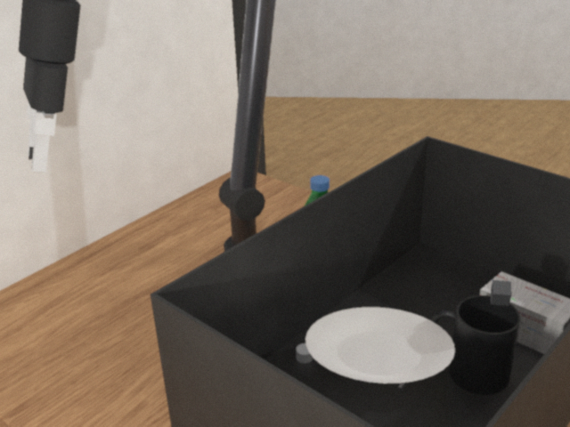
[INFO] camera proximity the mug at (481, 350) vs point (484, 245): The mug at (481, 350)
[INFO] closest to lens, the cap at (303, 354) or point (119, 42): The cap at (303, 354)
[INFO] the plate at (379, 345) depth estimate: 93 cm
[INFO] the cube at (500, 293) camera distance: 91 cm
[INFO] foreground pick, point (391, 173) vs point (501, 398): Point (501, 398)
